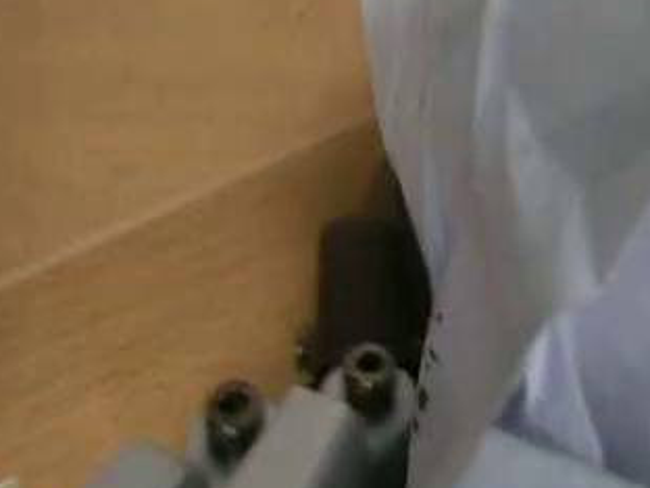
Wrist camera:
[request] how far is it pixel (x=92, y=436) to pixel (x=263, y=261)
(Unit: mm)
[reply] ~44 millimeters.
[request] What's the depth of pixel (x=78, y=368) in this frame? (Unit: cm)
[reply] ~14.5 centimeters.
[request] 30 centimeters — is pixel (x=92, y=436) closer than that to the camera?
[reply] Yes.
